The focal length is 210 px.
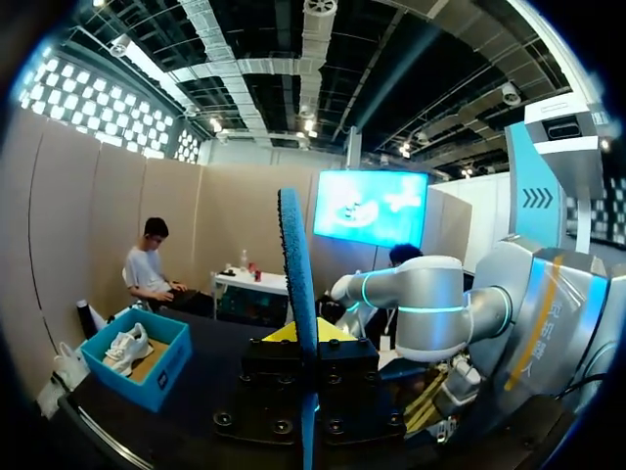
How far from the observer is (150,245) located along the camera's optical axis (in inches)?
55.07

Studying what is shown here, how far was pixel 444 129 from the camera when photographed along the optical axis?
4.094m

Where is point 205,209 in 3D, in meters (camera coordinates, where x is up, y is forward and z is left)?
(0.393, 2.398, 1.356)

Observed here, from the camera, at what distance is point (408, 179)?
148.2cm

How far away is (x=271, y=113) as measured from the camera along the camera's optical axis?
5402 mm

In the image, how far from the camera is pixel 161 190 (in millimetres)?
1981

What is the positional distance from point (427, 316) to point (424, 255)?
2151 mm

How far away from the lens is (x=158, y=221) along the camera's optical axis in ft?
4.662

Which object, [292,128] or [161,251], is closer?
[161,251]

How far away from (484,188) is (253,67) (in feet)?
14.802

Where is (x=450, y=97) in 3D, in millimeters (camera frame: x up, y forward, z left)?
(3203, 3027, -3132)

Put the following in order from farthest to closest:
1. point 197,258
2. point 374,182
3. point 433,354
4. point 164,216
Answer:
point 197,258 > point 164,216 > point 374,182 > point 433,354

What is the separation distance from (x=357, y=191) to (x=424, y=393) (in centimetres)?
194.4

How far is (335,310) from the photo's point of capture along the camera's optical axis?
1624mm

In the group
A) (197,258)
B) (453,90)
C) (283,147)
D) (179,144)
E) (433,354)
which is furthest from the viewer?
(283,147)

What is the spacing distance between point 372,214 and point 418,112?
14.627ft

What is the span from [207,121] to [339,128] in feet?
14.543

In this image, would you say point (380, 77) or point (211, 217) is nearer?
point (211, 217)

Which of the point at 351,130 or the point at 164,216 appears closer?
the point at 164,216

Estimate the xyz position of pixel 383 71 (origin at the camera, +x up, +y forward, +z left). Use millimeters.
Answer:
(3370, 2953, -1458)

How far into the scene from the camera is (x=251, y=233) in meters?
2.365

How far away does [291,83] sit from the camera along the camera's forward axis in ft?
13.074

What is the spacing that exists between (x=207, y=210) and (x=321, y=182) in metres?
1.486
